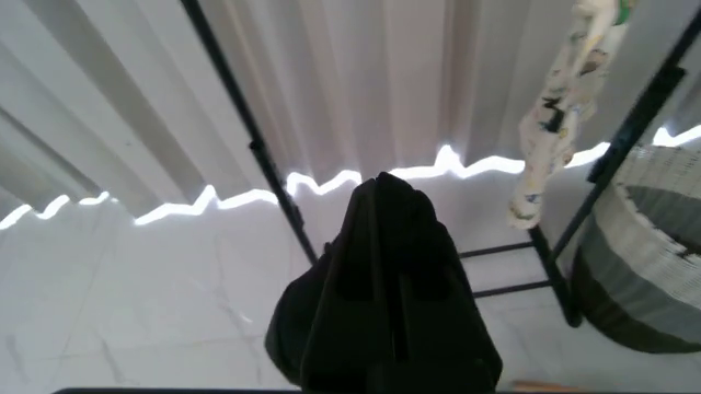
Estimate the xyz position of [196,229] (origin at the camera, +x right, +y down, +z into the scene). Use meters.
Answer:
(-0.596, 0.116, 1.386)

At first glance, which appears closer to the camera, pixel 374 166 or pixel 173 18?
pixel 173 18

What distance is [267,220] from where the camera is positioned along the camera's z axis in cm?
137.1

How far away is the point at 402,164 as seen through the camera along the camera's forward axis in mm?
1284

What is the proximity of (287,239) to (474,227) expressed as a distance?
2.228 ft

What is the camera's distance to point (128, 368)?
1.156m

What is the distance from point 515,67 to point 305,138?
653mm

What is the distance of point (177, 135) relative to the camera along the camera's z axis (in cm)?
108.3

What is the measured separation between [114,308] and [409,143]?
1200 millimetres

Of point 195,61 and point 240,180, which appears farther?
point 240,180

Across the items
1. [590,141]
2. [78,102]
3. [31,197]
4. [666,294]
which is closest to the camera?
[666,294]

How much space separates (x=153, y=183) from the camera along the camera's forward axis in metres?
1.221

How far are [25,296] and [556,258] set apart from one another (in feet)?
6.257

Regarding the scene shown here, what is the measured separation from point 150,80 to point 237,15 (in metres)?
0.297

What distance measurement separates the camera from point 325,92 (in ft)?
3.381

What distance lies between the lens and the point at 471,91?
41.20 inches

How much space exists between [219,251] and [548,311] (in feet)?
3.719

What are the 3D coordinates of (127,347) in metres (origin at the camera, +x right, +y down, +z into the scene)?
(-0.751, 0.501, 1.192)

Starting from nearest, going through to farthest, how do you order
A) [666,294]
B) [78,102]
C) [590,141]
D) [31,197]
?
[666,294], [78,102], [590,141], [31,197]

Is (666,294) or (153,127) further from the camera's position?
(153,127)

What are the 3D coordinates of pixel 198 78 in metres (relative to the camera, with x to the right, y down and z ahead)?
(-0.400, -0.323, 0.940)

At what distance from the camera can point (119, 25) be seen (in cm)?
81.3

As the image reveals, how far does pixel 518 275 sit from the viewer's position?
3.839 ft
